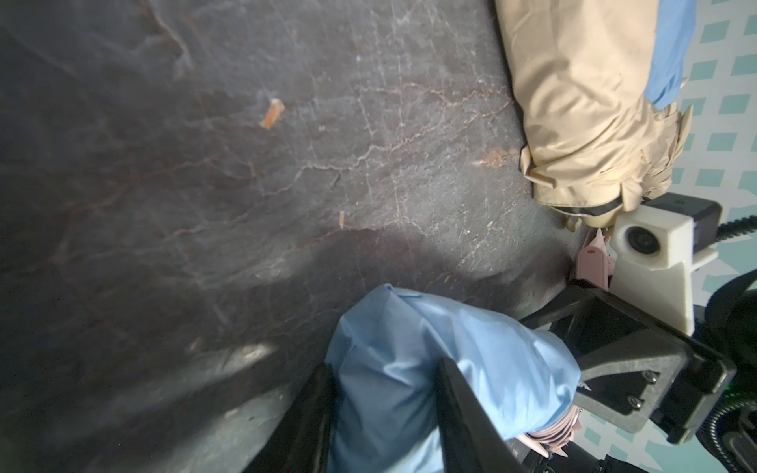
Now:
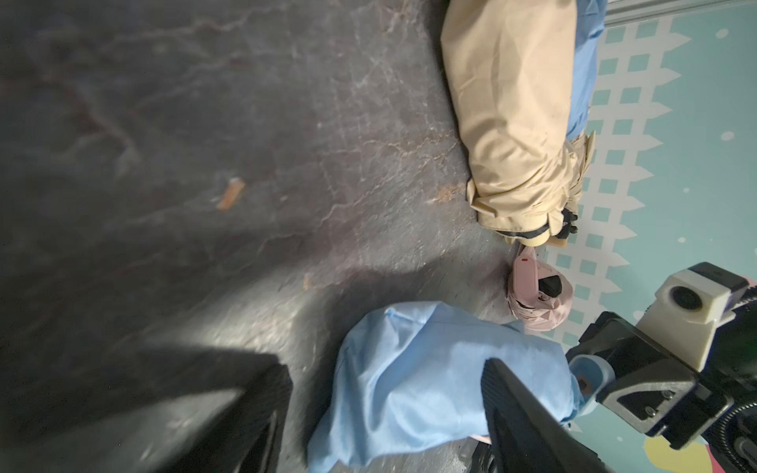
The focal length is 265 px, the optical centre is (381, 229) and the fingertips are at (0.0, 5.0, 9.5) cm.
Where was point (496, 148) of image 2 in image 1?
[556, 100]
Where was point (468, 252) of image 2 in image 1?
[521, 231]
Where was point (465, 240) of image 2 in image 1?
[517, 216]
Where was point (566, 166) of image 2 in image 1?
[647, 124]
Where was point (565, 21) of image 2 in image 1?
out of view
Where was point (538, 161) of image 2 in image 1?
[609, 111]
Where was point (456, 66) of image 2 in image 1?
[509, 3]
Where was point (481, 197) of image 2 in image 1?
[538, 166]
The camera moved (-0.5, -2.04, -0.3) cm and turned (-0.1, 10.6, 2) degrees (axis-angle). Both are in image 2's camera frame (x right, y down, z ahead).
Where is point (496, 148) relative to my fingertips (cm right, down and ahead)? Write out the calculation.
In image 1: (556, 100)
Lens distortion: small
Corrected for the turn = (556, 100) rotated by (0.1, -10.6, -2) degrees = (489, 107)
Disparity in y = 107 - 148 = -41 px
Pixels from centre = 107 - 229 = -122 px
Depth = (focal length * move down - pixels from centre * move ahead) / disparity = (265 * (-2.04) - (-122) * (-0.3)) / (-41) = (-540.6 - 36.6) / (-41) = -577.2 / (-41) = 14.1 cm
Right of the camera: about 6.1 cm
Down from the camera: about -4.0 cm
From the fingertips = (right, down, depth) - fingertips = (6.1, -4.0, 14.1) - (0.0, 5.0, 9.5) = (6.1, -9.0, 4.6) cm
Between the fingers? no
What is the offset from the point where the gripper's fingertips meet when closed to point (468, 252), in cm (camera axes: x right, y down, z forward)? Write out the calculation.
In image 1: (521, 231)
Lens distortion: small
Corrected for the turn = (521, 231) rotated by (0.1, -10.6, -2) degrees = (463, 227)
Disparity in y = 227 - 252 = -25 px
Pixels from centre = 227 - 229 = -2 px
Depth = (focal length * move down - pixels from centre * move ahead) / disparity = (265 * (-2.04) - (-2) * (-0.3)) / (-25) = (-540.6 - 0.6) / (-25) = -541.2 / (-25) = 21.6 cm
Right of the camera: about 7.2 cm
Down from the camera: about 1.7 cm
From the fingertips = (right, down, depth) - fingertips = (7.2, 1.7, 21.6) - (0.0, 5.0, 9.5) = (7.2, -3.3, 12.1) cm
Between the fingers? no
